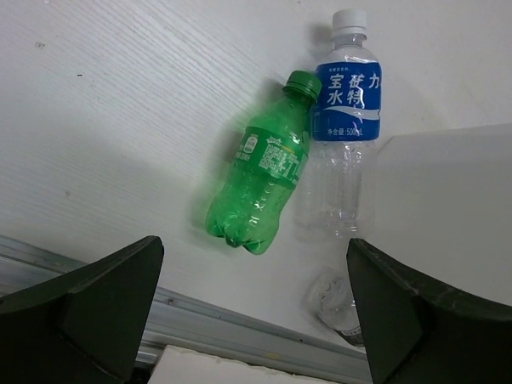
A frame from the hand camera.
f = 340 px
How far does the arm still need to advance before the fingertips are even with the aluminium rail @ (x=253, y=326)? 4.7 cm
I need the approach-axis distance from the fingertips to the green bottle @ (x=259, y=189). 10.1 cm
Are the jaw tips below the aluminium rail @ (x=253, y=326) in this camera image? no
